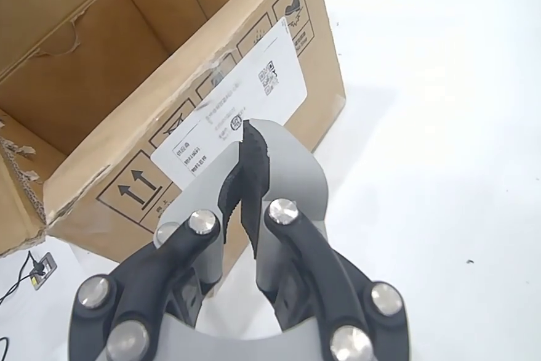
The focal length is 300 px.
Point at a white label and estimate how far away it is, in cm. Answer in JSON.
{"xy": [264, 86], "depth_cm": 20.6}
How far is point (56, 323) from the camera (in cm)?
102.6
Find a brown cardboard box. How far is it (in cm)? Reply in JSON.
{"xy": [84, 66], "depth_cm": 35.3}
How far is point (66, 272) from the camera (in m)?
1.135
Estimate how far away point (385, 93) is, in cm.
29.1
